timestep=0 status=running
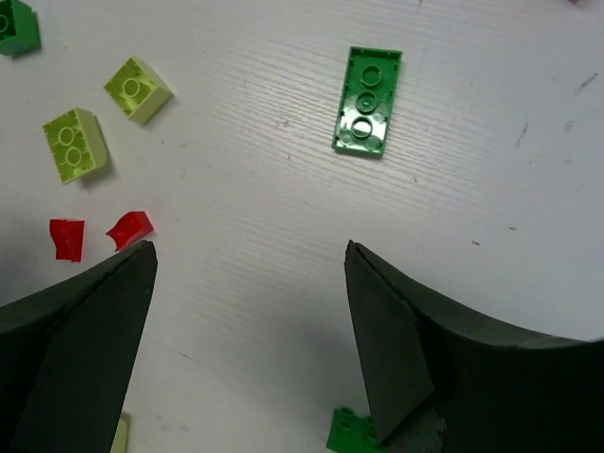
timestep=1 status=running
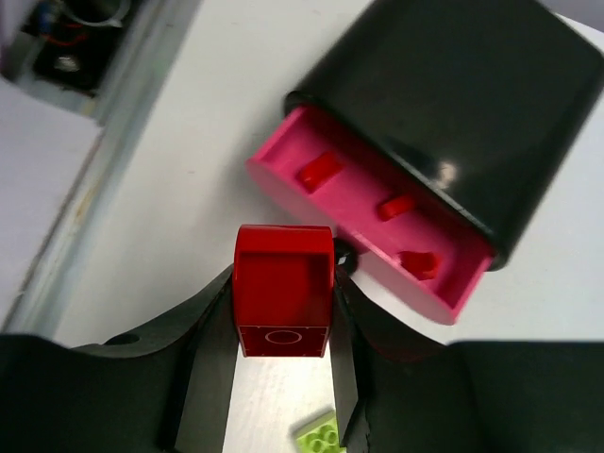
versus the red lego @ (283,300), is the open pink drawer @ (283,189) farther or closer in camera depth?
farther
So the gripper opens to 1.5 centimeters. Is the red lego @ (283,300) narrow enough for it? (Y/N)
N
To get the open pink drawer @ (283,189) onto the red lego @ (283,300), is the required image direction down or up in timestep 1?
down
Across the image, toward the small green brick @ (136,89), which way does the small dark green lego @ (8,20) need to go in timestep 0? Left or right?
right
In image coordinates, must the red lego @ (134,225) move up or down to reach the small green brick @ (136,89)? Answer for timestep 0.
up
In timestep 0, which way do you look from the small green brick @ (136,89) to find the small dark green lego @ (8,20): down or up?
up
